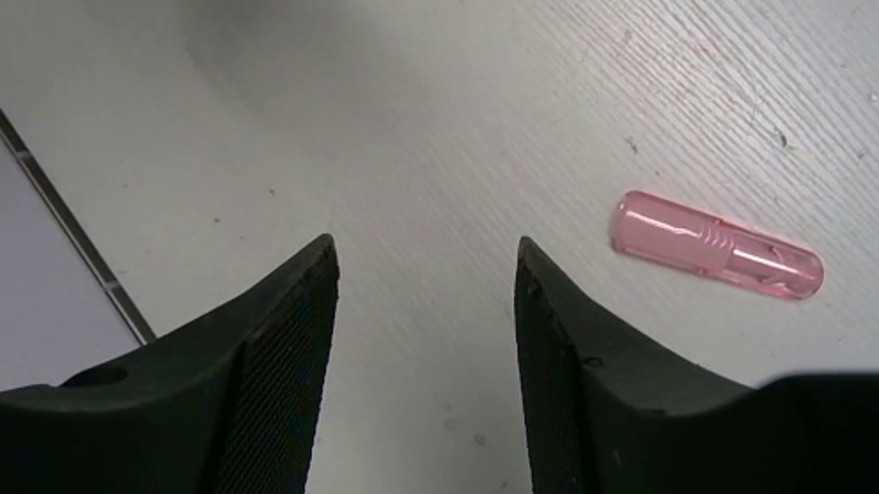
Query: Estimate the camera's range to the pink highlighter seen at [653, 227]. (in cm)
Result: 29.2 centimetres
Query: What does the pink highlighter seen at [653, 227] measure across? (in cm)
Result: 2.4 centimetres
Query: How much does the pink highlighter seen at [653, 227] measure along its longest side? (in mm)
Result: 86 millimetres
